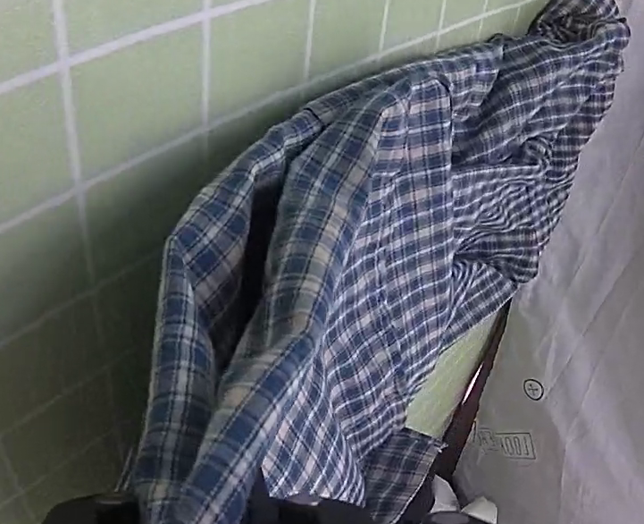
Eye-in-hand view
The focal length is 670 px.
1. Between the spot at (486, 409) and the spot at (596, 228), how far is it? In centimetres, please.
Roughly 29.3 centimetres.
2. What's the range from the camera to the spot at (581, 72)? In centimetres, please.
It's roughly 32.9 centimetres from the lens.
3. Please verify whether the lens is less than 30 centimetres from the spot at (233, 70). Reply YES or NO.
YES.
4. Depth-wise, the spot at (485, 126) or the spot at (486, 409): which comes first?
The spot at (485, 126) is nearer the lens.
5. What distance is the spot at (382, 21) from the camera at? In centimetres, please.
Estimated at 24.4 centimetres.
